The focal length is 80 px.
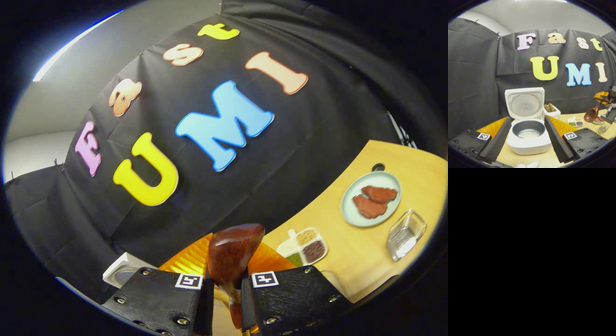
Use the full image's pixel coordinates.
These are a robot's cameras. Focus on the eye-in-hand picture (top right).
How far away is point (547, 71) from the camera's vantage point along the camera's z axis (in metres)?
0.92

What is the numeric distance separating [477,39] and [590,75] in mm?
1680

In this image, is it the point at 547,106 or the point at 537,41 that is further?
the point at 537,41

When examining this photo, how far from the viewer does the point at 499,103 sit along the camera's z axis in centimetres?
105.1

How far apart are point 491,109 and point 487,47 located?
3.444 ft

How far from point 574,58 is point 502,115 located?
1453mm

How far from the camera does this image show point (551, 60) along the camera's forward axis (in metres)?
0.88

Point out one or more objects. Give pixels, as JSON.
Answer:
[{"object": "rice cooker", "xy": [529, 137]}]

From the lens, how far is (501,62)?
1046 mm

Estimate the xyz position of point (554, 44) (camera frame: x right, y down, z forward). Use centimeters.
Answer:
(33.4, -63.5, 87.7)

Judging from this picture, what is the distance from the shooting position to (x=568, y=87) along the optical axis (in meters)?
0.87

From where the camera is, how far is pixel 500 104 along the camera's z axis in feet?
3.44

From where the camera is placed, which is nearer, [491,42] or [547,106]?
[547,106]

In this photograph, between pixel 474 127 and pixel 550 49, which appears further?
pixel 550 49

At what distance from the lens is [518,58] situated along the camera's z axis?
99.7 centimetres

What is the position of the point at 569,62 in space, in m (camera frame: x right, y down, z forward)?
(0.491, -0.317, 0.846)

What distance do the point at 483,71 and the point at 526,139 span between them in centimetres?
97.6

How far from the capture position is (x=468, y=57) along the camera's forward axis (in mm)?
587
